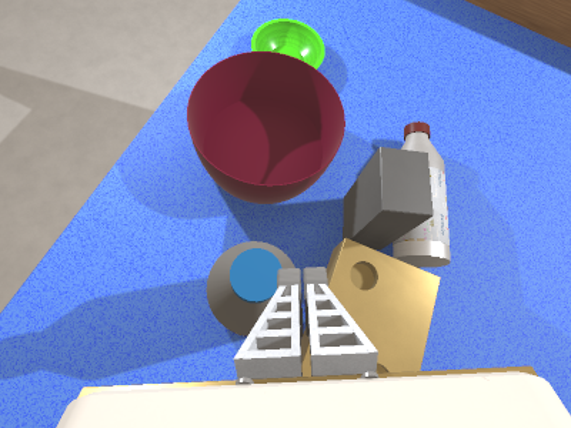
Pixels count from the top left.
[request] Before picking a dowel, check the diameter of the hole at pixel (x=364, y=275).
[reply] 2.7 cm
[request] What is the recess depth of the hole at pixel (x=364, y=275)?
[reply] 1.2 cm
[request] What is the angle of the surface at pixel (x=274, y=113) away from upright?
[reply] 90°
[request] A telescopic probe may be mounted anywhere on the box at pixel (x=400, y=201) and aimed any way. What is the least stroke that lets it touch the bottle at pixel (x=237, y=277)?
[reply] 8.2 cm
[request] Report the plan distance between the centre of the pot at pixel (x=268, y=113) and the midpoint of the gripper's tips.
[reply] 19.1 cm
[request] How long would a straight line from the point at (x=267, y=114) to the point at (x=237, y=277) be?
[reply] 28.1 cm
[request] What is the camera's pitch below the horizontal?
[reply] 70°
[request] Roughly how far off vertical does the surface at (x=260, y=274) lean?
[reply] 90°
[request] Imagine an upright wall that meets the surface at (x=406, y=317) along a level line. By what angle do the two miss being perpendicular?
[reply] 0°
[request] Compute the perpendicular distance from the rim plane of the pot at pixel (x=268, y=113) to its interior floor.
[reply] 7.0 cm
